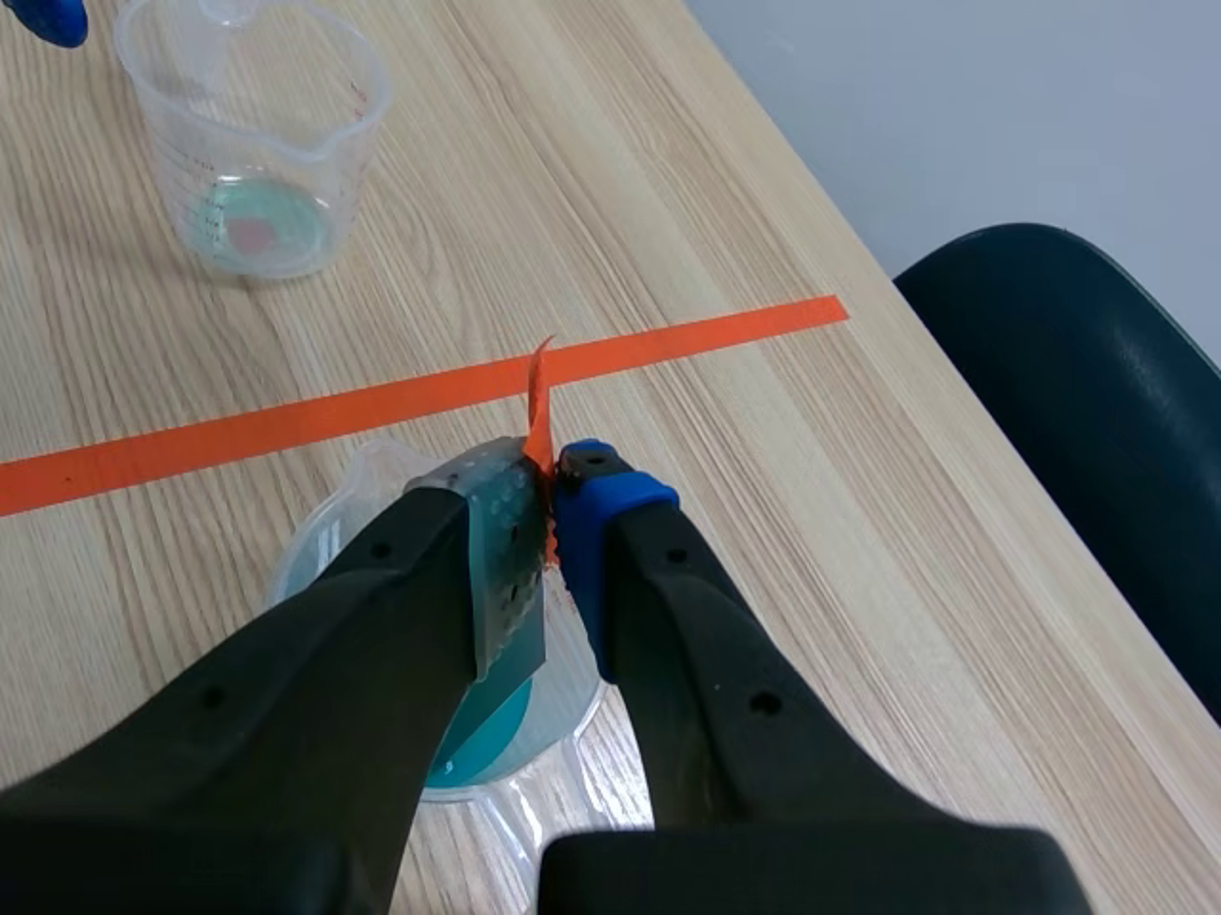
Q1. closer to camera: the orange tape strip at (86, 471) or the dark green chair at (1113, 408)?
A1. the orange tape strip

